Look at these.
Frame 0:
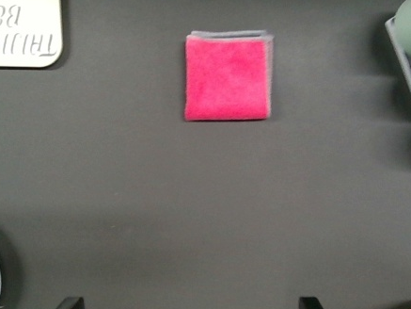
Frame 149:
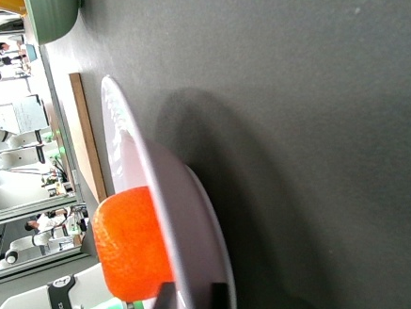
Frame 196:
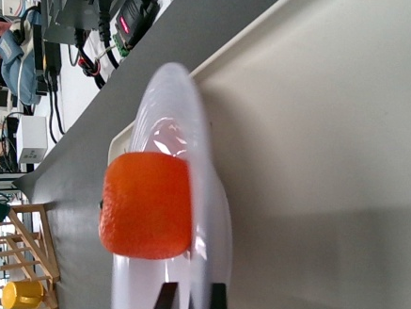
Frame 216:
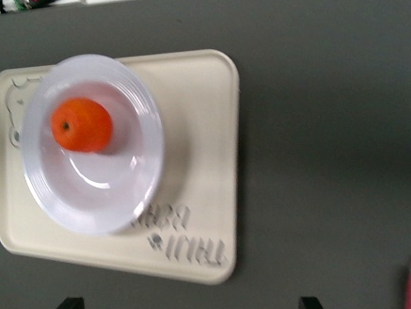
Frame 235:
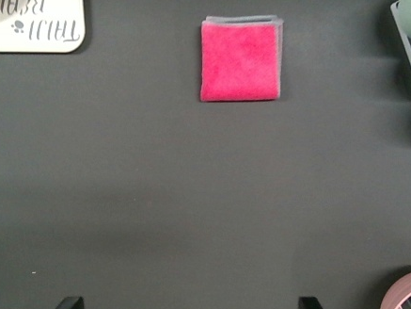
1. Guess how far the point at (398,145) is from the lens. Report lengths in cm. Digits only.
58.5
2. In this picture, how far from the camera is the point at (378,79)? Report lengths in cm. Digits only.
56.9
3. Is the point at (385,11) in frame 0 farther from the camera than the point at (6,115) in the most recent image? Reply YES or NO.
NO
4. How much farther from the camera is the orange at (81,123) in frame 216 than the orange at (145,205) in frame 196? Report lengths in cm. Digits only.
23.0
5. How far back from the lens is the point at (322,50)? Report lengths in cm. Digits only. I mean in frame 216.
38.6
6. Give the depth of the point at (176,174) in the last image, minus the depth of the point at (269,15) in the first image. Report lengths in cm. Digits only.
8.5
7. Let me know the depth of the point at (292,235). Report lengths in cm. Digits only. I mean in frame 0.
55.8
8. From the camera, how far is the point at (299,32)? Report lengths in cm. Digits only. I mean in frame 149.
11.0
